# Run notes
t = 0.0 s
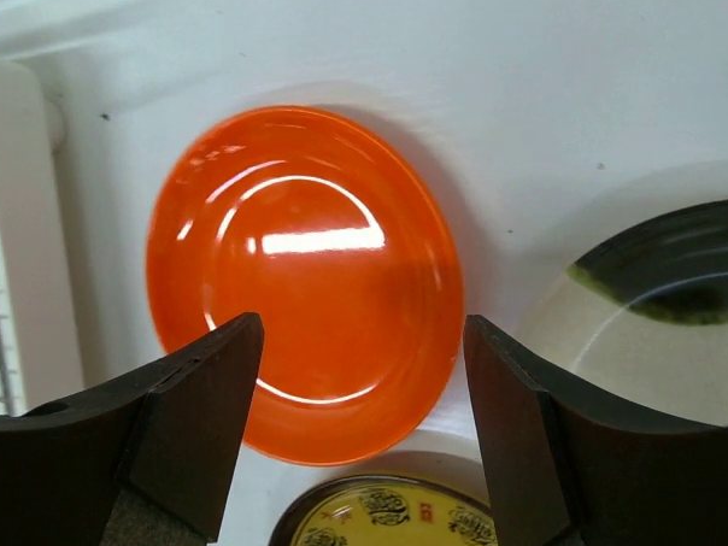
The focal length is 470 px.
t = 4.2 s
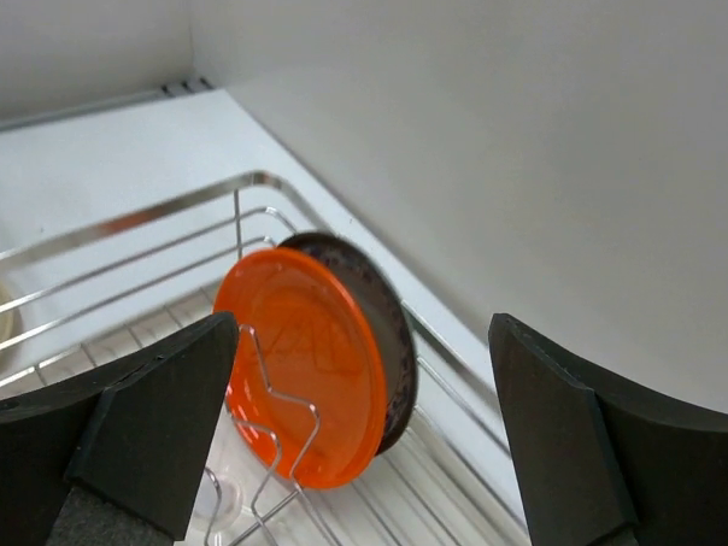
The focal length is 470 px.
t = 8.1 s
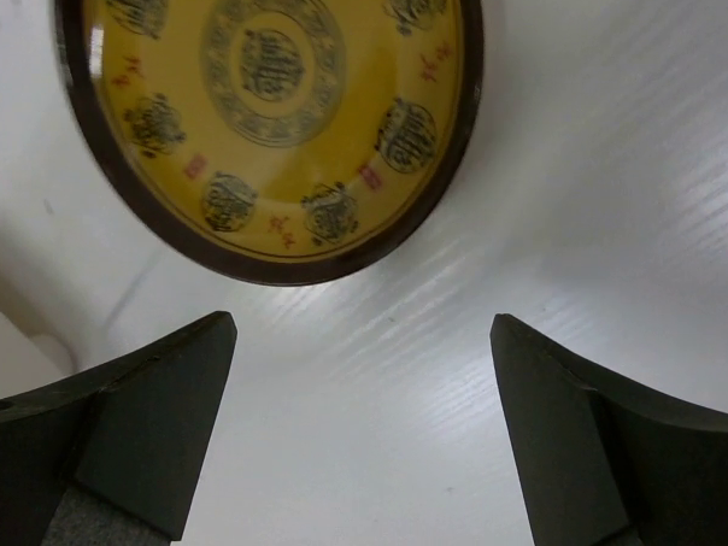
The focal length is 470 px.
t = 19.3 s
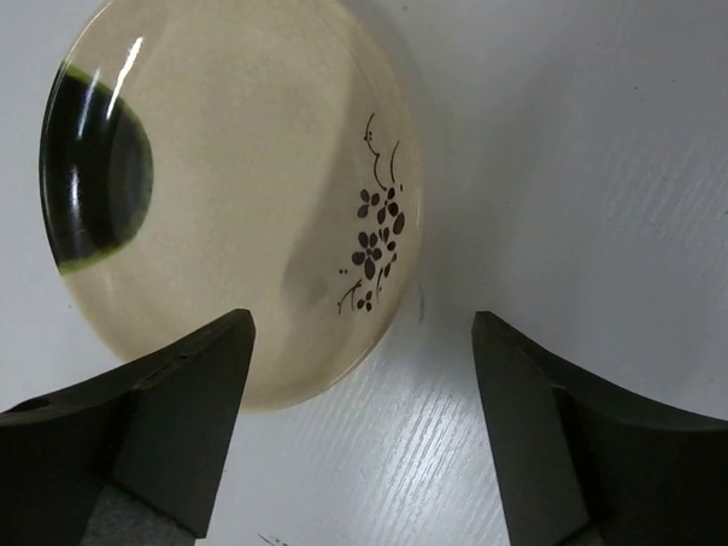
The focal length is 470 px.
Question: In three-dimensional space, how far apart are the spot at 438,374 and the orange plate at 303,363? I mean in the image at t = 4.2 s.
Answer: That's roughly 17.0 cm.

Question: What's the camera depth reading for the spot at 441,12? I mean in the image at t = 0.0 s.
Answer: The depth is 16.8 cm.

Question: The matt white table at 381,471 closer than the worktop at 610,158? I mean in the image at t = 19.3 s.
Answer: no

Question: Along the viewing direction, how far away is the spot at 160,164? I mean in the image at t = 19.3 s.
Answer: It's about 18.0 cm away.

